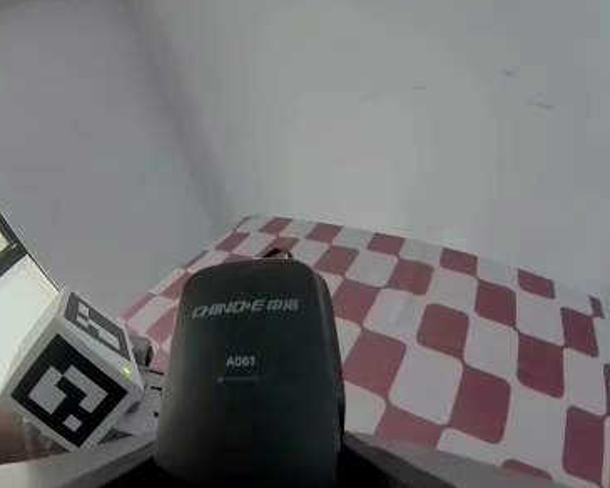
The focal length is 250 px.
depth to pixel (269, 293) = 95 mm
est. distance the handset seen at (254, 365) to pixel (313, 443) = 31 mm
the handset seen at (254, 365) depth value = 74 mm
